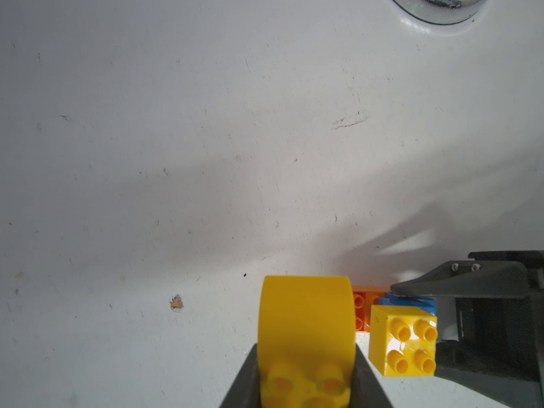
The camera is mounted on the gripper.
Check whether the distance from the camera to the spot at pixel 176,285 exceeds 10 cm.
Yep.
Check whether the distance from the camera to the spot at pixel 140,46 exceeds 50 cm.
Nope.
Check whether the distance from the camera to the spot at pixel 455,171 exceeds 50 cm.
Nope.
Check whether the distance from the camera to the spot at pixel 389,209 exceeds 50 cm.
Nope.
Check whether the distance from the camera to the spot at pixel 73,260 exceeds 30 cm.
Nope.
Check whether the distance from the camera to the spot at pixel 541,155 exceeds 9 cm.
Yep.
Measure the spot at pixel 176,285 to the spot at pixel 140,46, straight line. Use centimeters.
18.1 cm.
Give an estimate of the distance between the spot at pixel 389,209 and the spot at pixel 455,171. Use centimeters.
7.7 cm.
